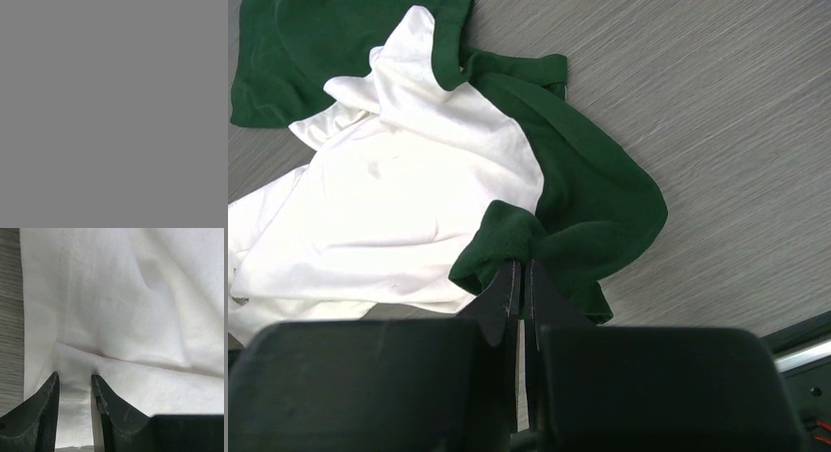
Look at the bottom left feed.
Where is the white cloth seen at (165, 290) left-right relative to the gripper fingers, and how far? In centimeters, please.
right: 4.8 cm

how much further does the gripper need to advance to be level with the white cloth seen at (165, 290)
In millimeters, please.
29 mm

